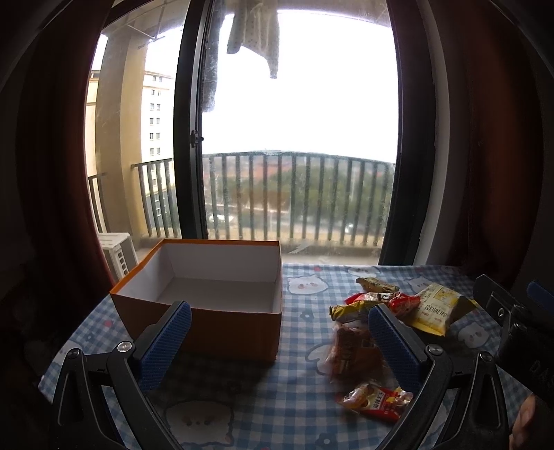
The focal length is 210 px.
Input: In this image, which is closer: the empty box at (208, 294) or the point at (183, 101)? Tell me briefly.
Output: The empty box at (208, 294) is in front.
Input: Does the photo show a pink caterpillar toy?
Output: No
